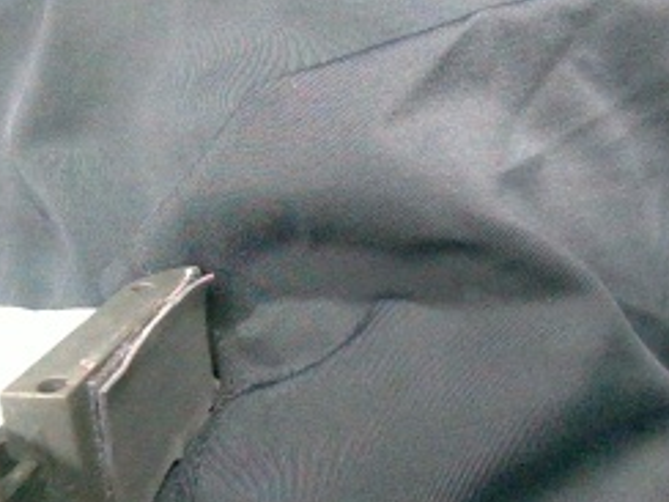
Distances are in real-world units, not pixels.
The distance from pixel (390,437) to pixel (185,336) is 3 centimetres.
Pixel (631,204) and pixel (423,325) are 4 centimetres apart.
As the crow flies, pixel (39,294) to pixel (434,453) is 11 centimetres.
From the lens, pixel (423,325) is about 9 centimetres away.
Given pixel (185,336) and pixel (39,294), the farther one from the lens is pixel (39,294).
